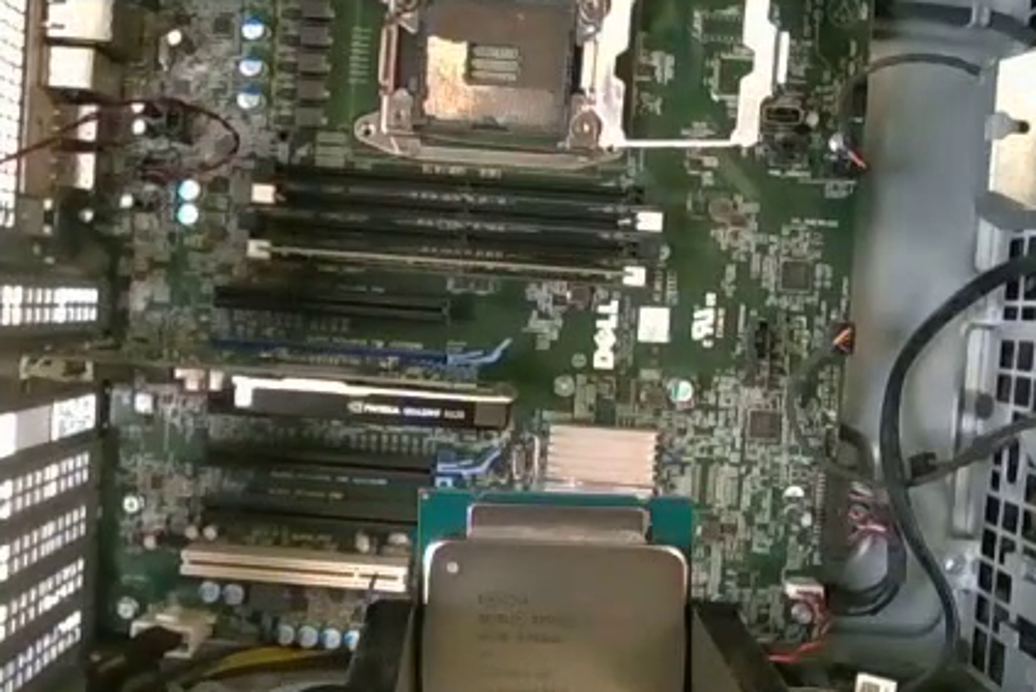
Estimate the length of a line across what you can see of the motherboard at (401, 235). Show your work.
Real size ≈ 29.3 cm
Endpoints: (95, 222), (849, 256)
Size in pixels = √((849 - 95)² + (256 - 222)²) = 755 px
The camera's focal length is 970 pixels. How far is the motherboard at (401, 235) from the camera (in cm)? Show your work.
Distance from the camera = focal length × real size / size in pixels = 970 × 29.3 / 755 = 37.6 cm
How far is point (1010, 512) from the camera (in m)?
0.364
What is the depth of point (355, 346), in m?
0.374
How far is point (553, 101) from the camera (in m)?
0.369
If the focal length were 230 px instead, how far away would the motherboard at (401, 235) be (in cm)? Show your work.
Distance from the camera = focal length × real size / size in pixels = 230 × 29.3 / 755 = 8.9 cm
